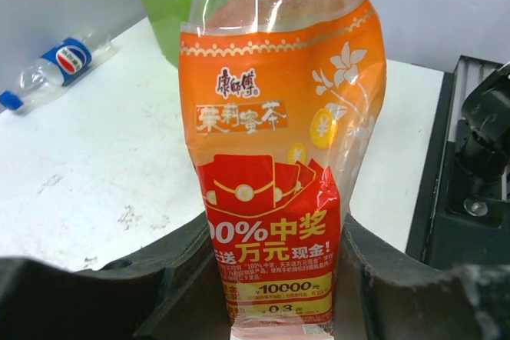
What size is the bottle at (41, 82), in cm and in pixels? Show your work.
Physical span ≈ 23.6 cm
Edges: (8, 109), (103, 34)
Apparent span = sqrt((103 - 8)^2 + (109 - 34)^2) = 121 px
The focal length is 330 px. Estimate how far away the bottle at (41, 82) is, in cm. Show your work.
Depth = focal length * physical span / apparent span = 330 * 23.6 / 121 = 64.4 cm
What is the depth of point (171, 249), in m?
0.083
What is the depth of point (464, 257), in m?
0.403
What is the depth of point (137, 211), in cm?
44.6
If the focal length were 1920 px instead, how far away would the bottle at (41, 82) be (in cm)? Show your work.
Depth = focal length * physical span / apparent span = 1920 * 23.6 / 121 = 374.5 cm
